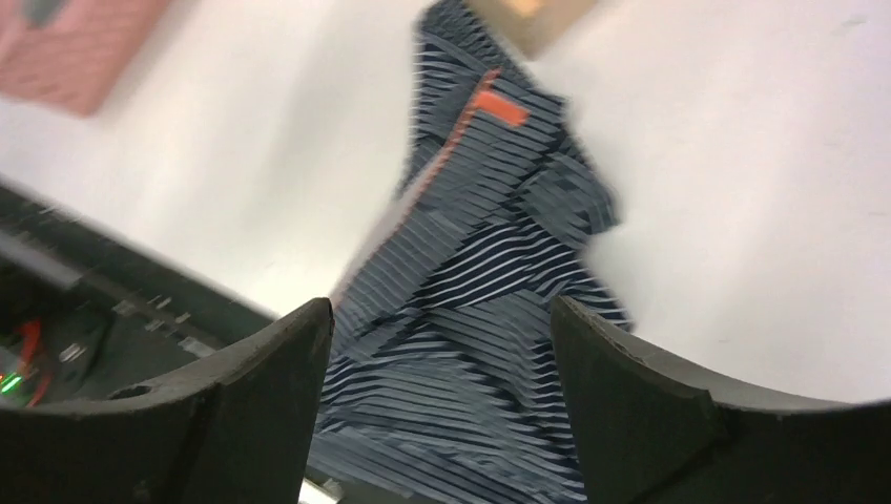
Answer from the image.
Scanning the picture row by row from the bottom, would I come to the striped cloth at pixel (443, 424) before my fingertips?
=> yes
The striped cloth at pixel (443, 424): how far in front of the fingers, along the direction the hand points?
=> 17 millimeters
